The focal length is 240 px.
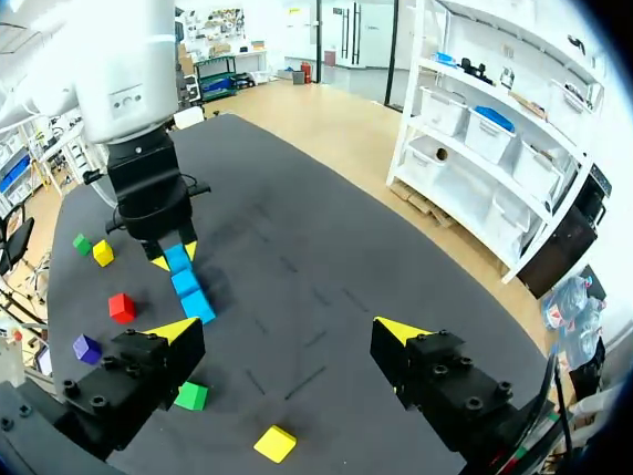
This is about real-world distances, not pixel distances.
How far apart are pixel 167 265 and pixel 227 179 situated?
0.245m

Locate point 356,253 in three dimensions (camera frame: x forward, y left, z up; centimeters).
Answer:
(34.8, -6.1, -2.3)

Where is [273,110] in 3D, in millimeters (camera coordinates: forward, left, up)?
(2613, 509, 1613)

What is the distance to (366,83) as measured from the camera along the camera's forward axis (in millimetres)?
3087

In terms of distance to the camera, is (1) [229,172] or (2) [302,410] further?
(1) [229,172]

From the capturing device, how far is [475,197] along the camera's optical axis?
1.350 m

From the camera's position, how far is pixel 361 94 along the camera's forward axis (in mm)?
3270

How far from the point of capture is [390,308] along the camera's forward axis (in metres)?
0.291

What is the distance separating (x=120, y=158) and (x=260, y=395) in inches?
11.06

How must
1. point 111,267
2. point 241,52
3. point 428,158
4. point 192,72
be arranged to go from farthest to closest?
point 241,52
point 192,72
point 428,158
point 111,267

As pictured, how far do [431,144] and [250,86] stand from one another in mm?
3497

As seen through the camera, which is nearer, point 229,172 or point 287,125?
point 229,172

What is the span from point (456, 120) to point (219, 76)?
3631mm

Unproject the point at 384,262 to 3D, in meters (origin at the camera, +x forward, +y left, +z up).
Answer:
(0.338, -0.102, -0.038)

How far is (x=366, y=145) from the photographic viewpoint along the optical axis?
6.780 feet

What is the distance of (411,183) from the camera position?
1.466 m

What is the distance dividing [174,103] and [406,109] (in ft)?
4.701

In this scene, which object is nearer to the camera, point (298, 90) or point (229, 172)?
point (229, 172)

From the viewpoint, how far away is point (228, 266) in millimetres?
321

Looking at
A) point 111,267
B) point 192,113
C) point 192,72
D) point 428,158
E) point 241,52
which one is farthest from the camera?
point 241,52

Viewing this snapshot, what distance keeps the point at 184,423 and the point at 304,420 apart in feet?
0.463

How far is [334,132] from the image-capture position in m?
2.214

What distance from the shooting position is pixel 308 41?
3.007m
